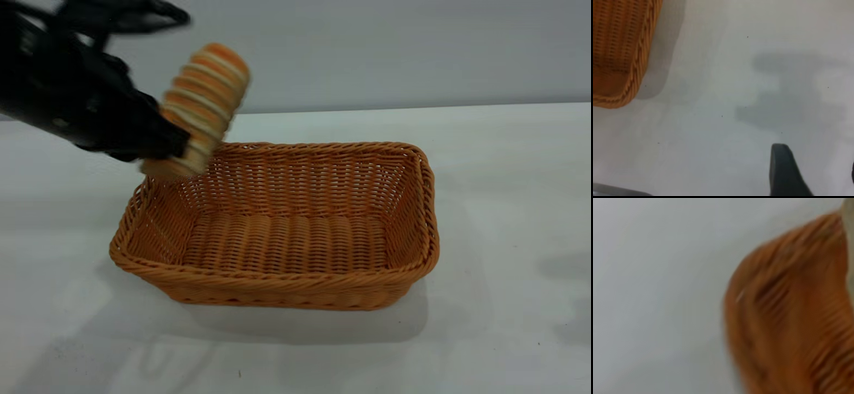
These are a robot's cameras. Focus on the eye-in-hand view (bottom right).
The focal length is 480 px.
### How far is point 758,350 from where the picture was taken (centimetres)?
Roughly 29.2 cm.

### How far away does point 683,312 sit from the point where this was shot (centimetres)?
Point 683,312 sits about 31.3 cm away.

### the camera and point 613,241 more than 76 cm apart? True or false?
False.

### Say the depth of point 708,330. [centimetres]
Approximately 30.6 cm.

